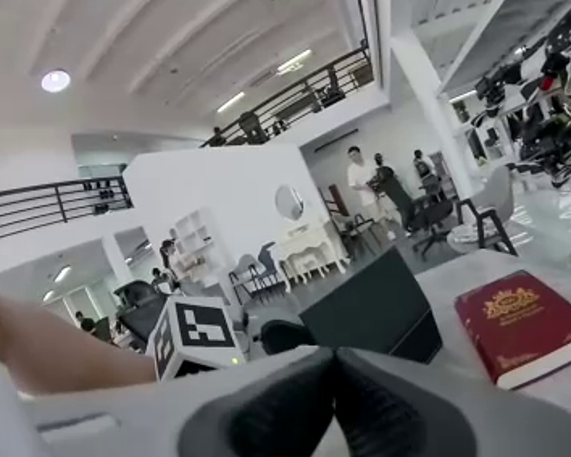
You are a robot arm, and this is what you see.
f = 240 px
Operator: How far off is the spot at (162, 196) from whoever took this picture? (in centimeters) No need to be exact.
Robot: 495 centimeters
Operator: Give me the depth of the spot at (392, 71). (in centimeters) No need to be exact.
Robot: 298 centimeters
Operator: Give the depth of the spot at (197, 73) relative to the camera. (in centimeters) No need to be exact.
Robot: 676 centimeters
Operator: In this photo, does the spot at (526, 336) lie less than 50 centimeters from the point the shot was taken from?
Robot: yep
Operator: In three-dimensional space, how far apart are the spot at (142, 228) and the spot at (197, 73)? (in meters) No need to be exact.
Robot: 4.86 meters
